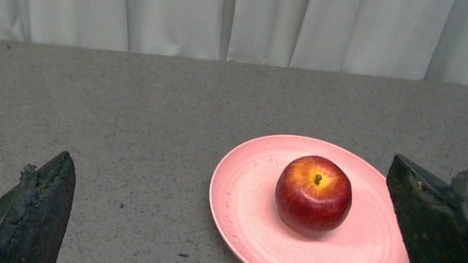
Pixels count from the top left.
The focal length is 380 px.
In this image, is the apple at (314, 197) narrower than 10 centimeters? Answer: Yes.
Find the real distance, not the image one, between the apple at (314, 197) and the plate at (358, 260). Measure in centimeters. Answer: That's roughly 8.9 centimeters.
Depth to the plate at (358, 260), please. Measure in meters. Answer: The camera is 0.392 meters from the plate at (358, 260).
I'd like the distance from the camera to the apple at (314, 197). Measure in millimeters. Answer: Approximately 378 millimeters.
